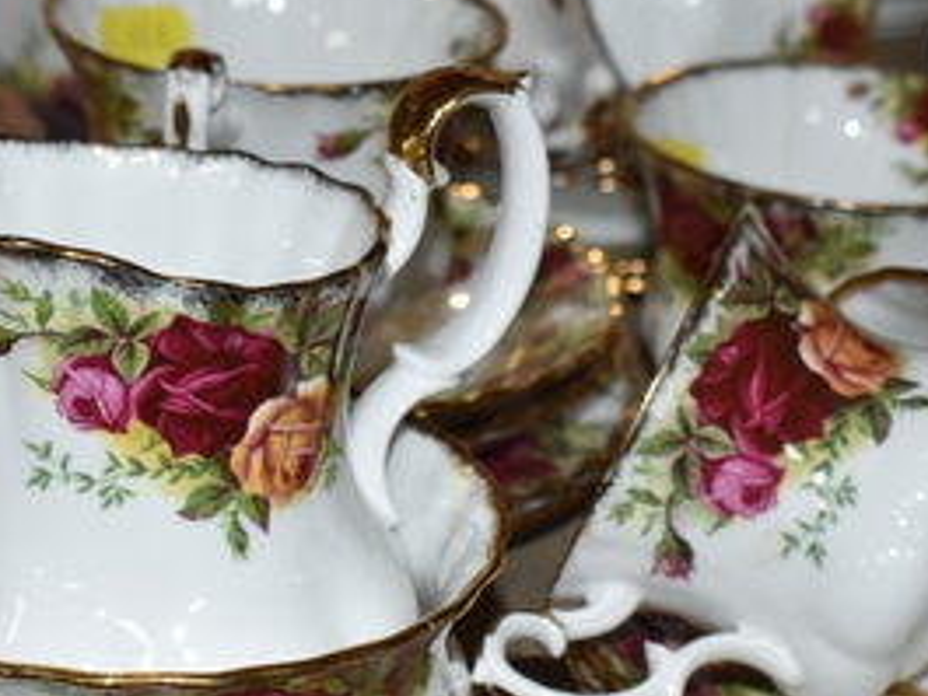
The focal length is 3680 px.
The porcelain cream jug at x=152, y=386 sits 0.57m from the camera.
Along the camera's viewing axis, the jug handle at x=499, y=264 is 0.61m out.
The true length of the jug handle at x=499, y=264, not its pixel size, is 0.08m.
